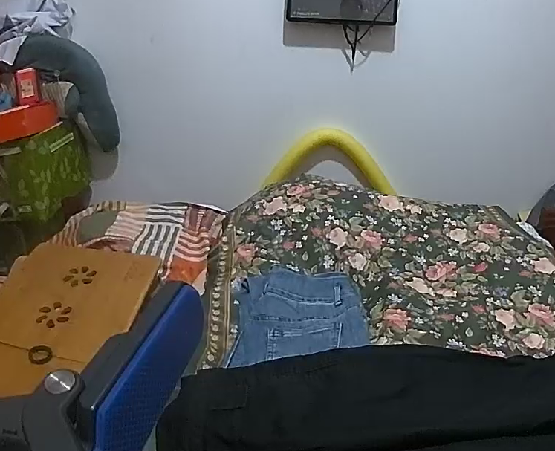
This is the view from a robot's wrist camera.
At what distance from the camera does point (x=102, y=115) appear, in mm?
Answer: 1677 mm.
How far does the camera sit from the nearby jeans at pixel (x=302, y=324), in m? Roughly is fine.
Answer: 0.74 m.
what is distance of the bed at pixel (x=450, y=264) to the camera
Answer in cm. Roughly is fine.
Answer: 85 cm.
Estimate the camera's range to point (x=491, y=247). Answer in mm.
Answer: 860 mm.
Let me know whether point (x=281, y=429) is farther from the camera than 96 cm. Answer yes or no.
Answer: No.
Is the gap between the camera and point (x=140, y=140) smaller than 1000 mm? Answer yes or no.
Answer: No.
